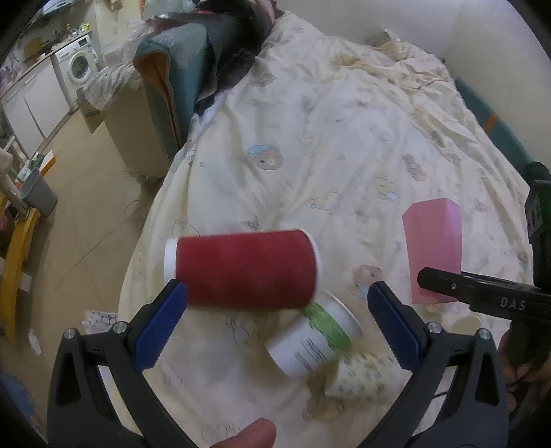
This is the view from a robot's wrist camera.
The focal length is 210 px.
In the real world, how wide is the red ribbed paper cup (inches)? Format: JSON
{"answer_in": 2.7}
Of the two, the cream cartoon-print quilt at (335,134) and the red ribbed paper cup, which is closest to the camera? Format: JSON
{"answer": "red ribbed paper cup"}
